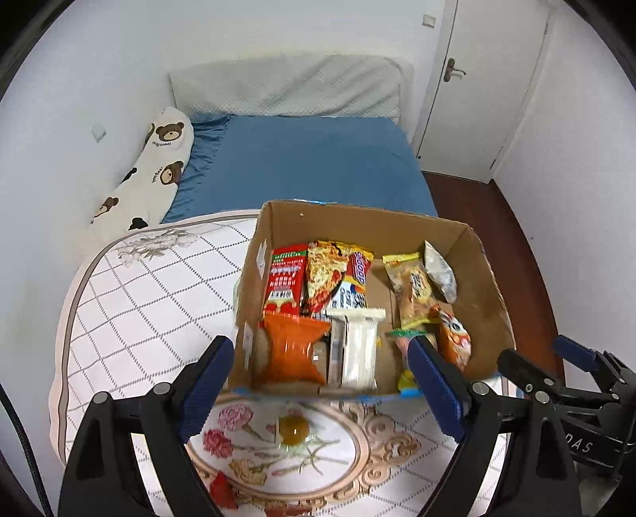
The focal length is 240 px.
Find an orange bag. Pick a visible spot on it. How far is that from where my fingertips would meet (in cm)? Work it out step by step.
Where the fingertips would meet: pixel (319, 333), depth ≈ 13.1 cm
Orange bag: pixel (292, 350), depth ≈ 27.1 cm
Forward = object depth − fingertip depth = 27.1 − 13.1 = 14.0 cm
Right of the fingertips ≈ -3.1 cm
Down from the fingertips ≈ 5.9 cm
Straight-line distance = √(forward² + right² + down²) = √(14.0² + (-3.1)² + 5.9²) = 15.5 cm
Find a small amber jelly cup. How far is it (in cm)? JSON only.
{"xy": [293, 428], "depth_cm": 26.3}
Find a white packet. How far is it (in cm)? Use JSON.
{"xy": [358, 350], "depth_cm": 28.0}
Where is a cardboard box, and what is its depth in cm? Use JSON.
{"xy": [358, 223], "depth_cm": 35.6}
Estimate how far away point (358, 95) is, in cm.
122.8
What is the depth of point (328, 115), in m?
1.340
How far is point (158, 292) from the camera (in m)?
0.324
